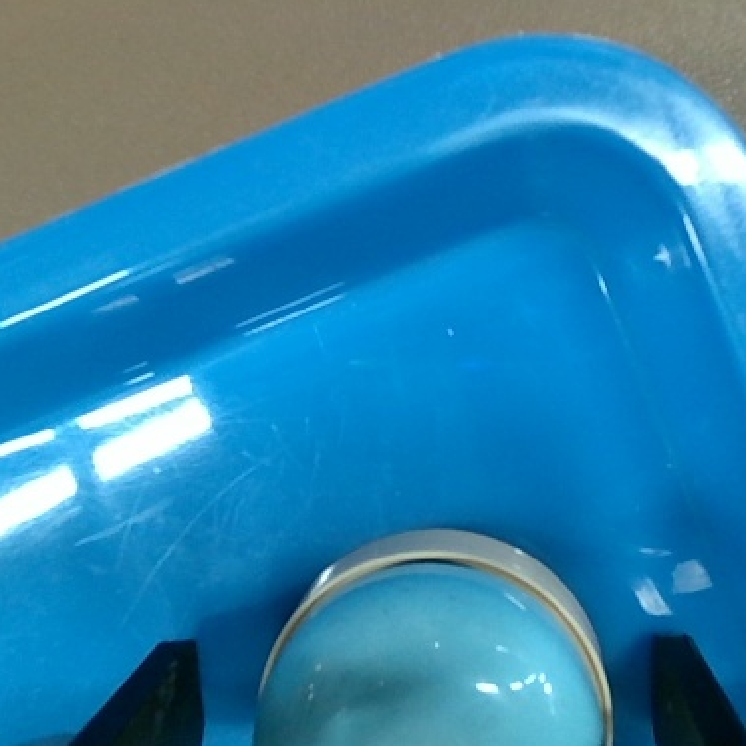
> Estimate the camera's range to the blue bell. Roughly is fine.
11 cm
